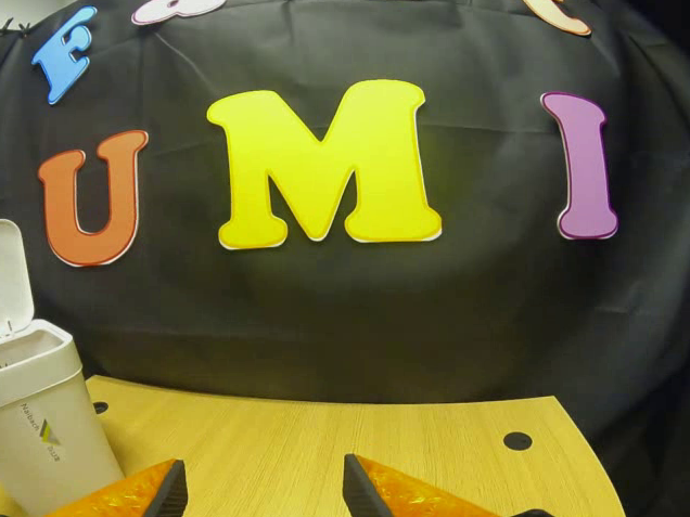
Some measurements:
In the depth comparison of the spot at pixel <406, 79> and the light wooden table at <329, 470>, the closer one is the light wooden table at <329, 470>.
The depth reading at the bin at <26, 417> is 22 centimeters.
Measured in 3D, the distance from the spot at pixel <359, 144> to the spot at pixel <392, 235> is 17 centimeters.
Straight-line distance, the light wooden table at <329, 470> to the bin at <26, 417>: 44 centimeters.
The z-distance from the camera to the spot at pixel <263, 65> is 52 centimeters.
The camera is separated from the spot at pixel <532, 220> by 51 centimeters.
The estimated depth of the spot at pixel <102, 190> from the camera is 55 centimeters.
